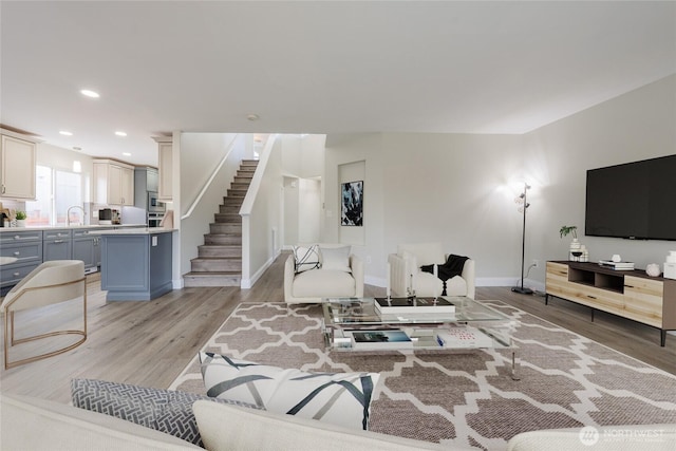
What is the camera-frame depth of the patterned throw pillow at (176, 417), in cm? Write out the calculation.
Edge pixels: (71, 383), (257, 407)
True span parallel to the image plane ~ 39.8 cm
Span in pixels = sqrt((257 - 71)**2 + (407 - 383)**2) = 188 px
Focal length ~ 290 px
Distance = focal length * true span / span in pixels = 290 * 39.8 / 188 = 61.4 cm
